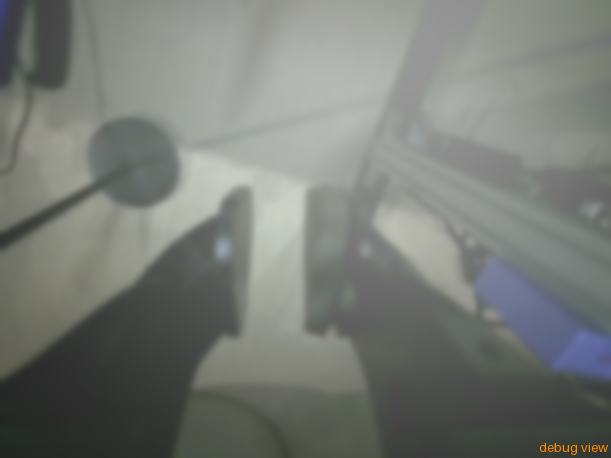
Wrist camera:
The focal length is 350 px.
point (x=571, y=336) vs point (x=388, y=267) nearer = Point (x=388, y=267).
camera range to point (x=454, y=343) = 61 mm.
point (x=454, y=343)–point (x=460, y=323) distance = 7 mm.
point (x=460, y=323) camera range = 66 mm.
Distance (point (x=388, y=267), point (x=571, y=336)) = 213 mm.
